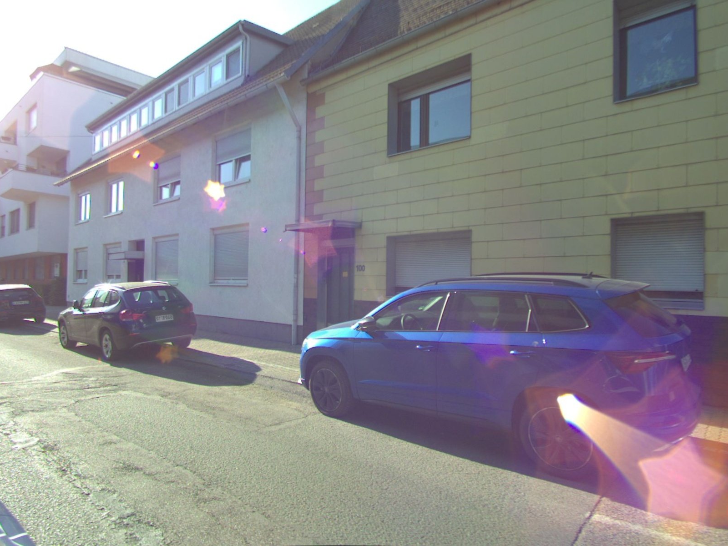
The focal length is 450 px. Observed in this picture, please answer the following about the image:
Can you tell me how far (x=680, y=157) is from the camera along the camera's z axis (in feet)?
19.5

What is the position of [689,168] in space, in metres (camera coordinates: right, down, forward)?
(4.06, -1.27, 5.88)

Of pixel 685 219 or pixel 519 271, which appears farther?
pixel 519 271

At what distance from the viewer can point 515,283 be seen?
23.8 feet

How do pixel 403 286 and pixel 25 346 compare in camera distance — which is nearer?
pixel 403 286

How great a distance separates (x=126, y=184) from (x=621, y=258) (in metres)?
17.2

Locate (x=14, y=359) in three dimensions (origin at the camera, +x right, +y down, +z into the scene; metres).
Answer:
(-8.78, 2.11, 10.98)

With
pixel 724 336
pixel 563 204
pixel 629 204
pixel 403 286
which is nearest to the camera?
pixel 724 336

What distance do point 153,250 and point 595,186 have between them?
45.8 feet

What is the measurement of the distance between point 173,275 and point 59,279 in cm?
1710

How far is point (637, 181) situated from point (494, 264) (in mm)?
2222

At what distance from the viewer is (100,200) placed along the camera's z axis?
19.1 meters

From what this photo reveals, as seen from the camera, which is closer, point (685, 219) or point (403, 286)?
point (685, 219)

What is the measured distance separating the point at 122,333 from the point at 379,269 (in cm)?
524

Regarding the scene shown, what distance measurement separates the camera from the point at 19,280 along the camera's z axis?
33132 mm

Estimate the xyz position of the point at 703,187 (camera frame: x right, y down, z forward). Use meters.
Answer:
(4.16, -1.02, 5.80)

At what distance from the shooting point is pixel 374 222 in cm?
911

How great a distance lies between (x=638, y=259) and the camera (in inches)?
254

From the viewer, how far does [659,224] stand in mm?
6071

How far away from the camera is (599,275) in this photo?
21.3 ft

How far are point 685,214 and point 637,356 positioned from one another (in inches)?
131

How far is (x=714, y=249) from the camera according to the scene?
571cm

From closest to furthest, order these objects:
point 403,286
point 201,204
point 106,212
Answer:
point 403,286 < point 201,204 < point 106,212
